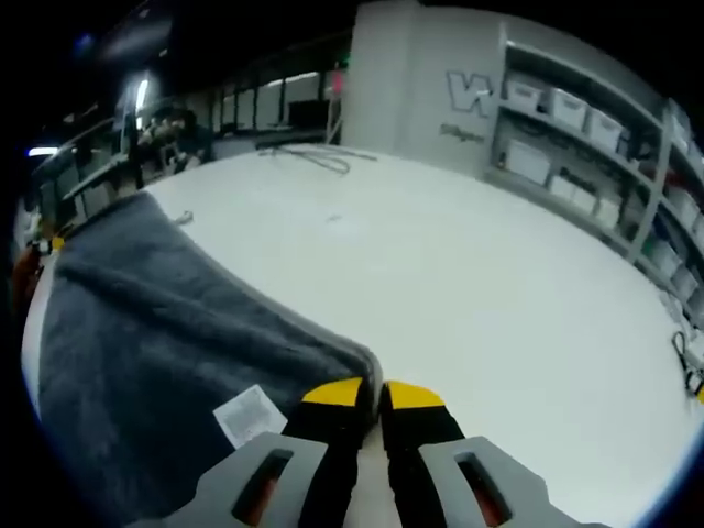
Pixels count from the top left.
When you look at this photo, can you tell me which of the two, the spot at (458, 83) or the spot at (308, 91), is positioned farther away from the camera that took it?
the spot at (308, 91)
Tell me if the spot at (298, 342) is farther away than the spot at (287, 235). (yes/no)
no
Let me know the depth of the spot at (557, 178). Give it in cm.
132.7 cm
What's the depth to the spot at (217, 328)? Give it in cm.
13.3 cm
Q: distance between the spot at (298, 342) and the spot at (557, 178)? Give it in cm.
217.3 cm
